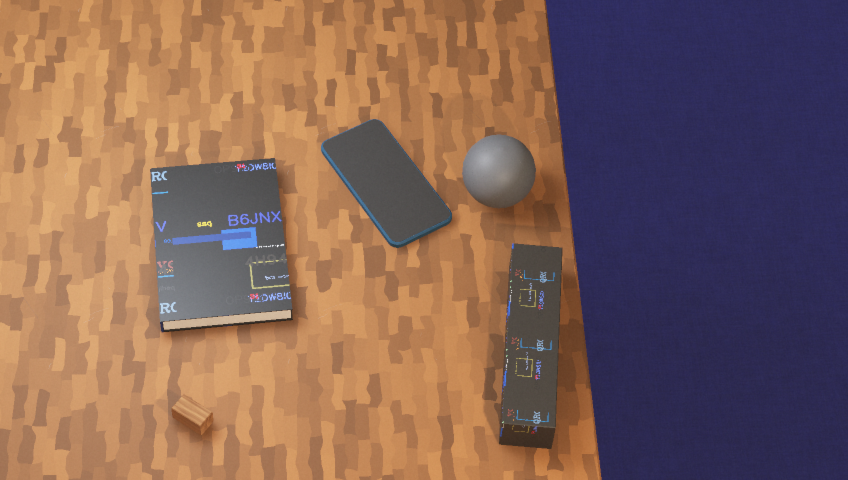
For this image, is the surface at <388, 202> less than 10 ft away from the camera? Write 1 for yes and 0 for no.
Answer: 1
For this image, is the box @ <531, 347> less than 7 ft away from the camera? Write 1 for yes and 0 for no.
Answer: 1
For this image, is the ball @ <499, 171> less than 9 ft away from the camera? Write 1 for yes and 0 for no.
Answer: 1
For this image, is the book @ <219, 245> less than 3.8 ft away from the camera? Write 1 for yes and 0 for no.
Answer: 0
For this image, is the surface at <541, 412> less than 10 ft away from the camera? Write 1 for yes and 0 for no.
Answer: 1
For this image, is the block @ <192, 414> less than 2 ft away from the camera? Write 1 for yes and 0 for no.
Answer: 0
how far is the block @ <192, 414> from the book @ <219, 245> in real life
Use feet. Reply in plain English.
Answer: The straight-line distance between the book @ <219, 245> and the block @ <192, 414> is 0.6 ft.
